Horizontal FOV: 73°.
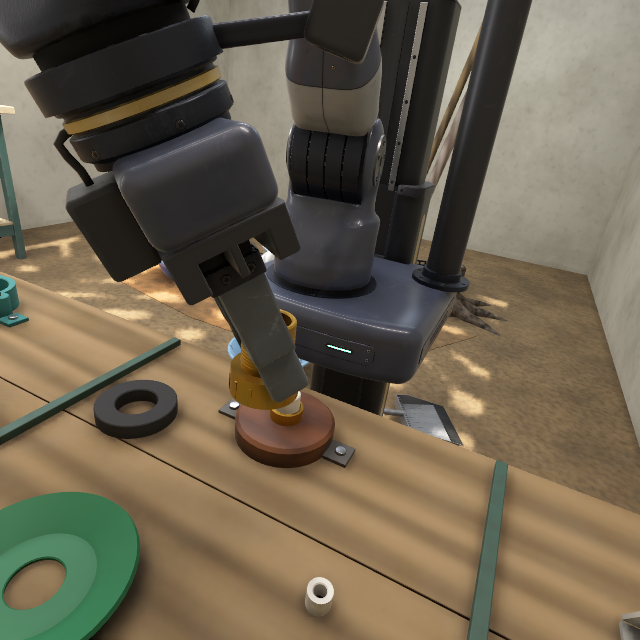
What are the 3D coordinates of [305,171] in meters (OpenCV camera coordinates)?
(-0.018, -0.185, 0.539)

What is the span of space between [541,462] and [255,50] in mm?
4820

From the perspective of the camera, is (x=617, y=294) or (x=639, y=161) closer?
(x=617, y=294)

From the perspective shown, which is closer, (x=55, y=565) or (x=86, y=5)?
(x=86, y=5)

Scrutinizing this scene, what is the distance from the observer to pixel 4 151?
2.53m

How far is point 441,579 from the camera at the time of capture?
285mm

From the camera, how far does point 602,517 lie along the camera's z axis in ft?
1.14

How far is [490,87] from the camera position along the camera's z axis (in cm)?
55.1

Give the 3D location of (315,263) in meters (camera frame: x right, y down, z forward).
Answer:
(-0.006, -0.074, 0.565)

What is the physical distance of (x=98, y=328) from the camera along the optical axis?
0.53m

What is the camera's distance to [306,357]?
564mm

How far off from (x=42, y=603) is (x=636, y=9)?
467.2cm

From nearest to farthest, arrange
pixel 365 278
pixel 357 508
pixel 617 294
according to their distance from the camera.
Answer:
pixel 357 508 → pixel 365 278 → pixel 617 294

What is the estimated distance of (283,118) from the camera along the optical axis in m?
4.77

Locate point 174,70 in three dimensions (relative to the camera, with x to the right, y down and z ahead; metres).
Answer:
(-0.047, -0.080, 0.139)

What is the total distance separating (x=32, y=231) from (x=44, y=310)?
11.171 ft

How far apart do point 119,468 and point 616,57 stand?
4.51 metres

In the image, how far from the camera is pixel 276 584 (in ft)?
0.88

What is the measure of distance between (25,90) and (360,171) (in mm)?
3643

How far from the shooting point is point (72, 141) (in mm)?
156

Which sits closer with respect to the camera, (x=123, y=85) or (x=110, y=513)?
(x=123, y=85)

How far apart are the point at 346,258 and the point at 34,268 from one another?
2.80 metres

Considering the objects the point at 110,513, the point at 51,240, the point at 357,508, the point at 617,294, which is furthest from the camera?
the point at 51,240
